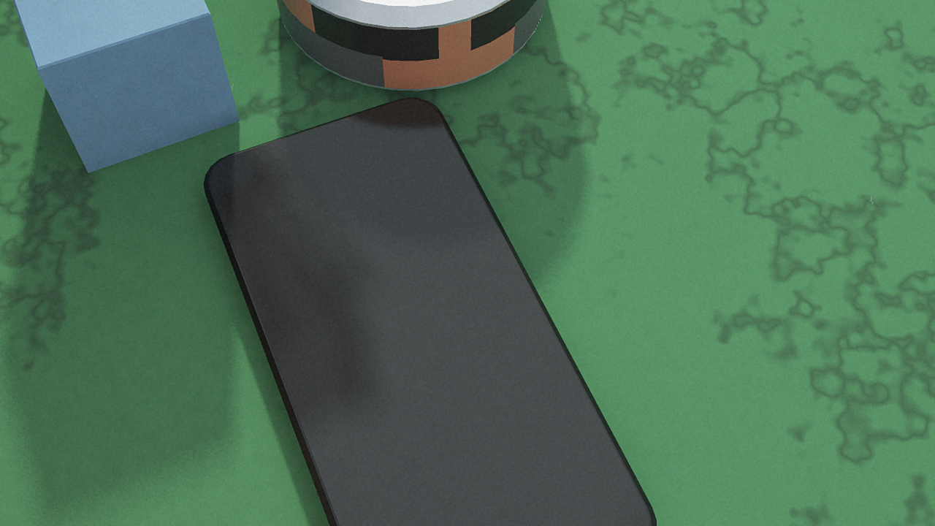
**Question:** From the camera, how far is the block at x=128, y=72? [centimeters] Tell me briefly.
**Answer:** In this image, the depth of the block at x=128, y=72 is roughly 28.3cm.

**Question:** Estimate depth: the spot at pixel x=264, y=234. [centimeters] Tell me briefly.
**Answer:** From the viewpoint of this photo, the spot at pixel x=264, y=234 is 28.8cm away.

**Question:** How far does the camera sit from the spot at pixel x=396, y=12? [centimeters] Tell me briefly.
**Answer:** The spot at pixel x=396, y=12 sits 29.5cm from the camera.

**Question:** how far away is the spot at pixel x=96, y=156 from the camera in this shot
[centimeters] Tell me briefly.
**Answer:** The spot at pixel x=96, y=156 lies at roughly 30.3cm from the camera.

